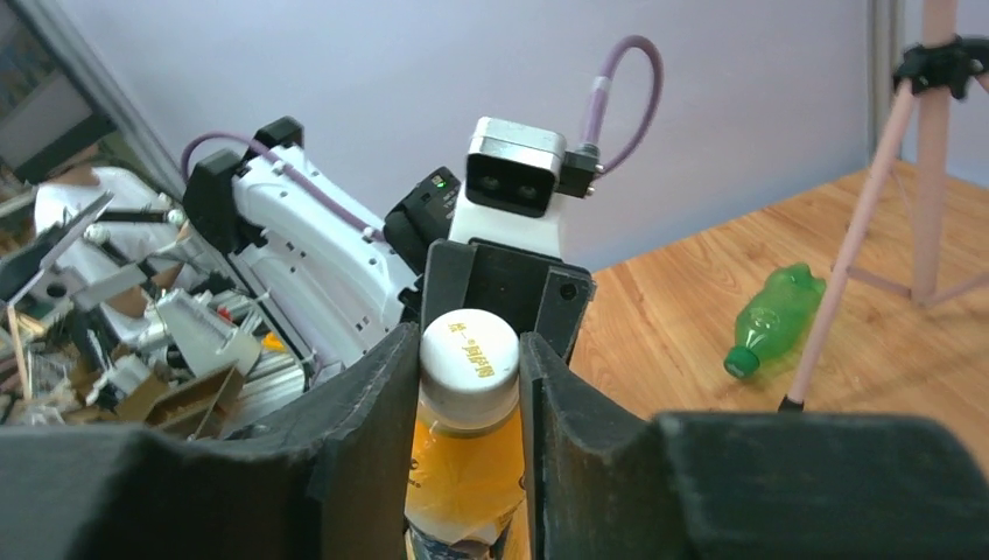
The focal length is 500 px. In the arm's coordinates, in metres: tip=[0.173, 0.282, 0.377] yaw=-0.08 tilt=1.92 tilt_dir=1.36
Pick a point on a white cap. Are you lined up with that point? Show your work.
White cap: at (468, 347)
Going straight down, the gripper lands at: (469, 337)
Error right in the image: about 0.001 m
Error up in the image: about -0.007 m
Image right, in the arm's axes = (cos(yaw), sin(yaw)) = (cos(-0.08), sin(-0.08)) = (0.997, -0.080)
Image up, in the arm's axes = (-sin(yaw), cos(yaw)) = (0.080, 0.997)
Move = error right * image right + error up * image up = 0.001 * (0.997, -0.080) + (-0.007) * (0.080, 0.997) = (0.000, -0.007) m
Target = tip + move = (0.173, 0.282) + (0.000, -0.007) = (0.173, 0.275) m
Distance to move = sqrt(0.000^2 + (-0.007)^2) = 0.007 m
Lined up (within 0.02 m)? 0.007 < 0.02, so yes
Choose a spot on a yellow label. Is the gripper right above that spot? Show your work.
Yellow label: at (464, 495)
Going straight down, the gripper lands at: (469, 337)
Error right in the image: about -0.018 m
Error up in the image: about -0.019 m
Image right, in the arm's axes = (cos(yaw), sin(yaw)) = (cos(-0.08), sin(-0.08)) = (0.997, -0.080)
Image up, in the arm's axes = (-sin(yaw), cos(yaw)) = (0.080, 0.997)
Move = error right * image right + error up * image up = -0.018 * (0.997, -0.080) + (-0.019) * (0.080, 0.997) = (-0.019, -0.018) m
Target = tip + move = (0.173, 0.282) + (-0.019, -0.018) = (0.154, 0.264) m
Distance to move = sqrt((-0.019)^2 + (-0.018)^2) = 0.026 m
Lined up (within 0.02 m)? 0.026 >= 0.02, so no
